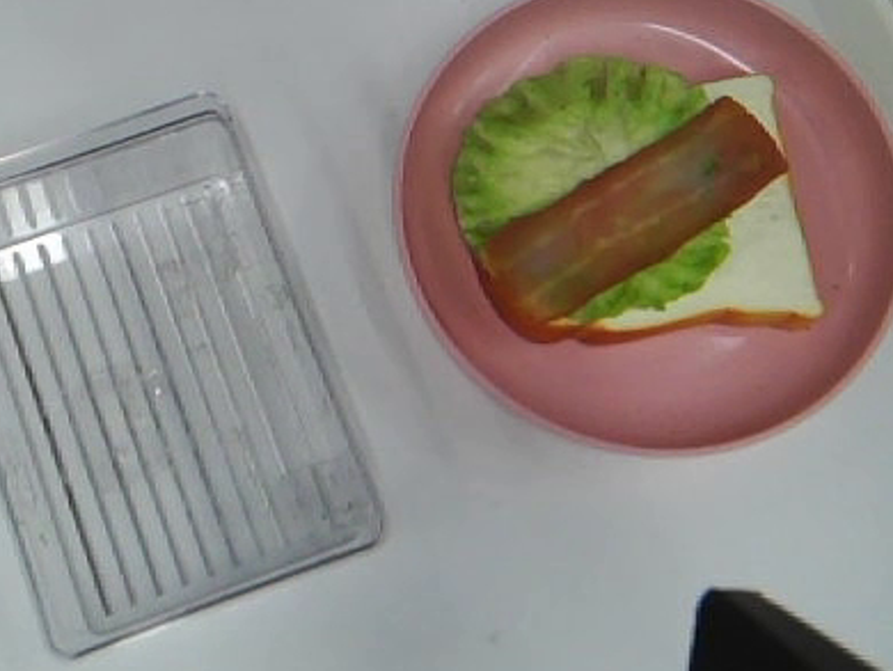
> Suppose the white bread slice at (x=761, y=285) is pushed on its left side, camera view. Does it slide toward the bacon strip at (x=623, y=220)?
no
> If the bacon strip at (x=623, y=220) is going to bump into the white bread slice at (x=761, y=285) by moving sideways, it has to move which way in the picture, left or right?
right
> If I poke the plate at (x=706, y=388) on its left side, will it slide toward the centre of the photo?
no
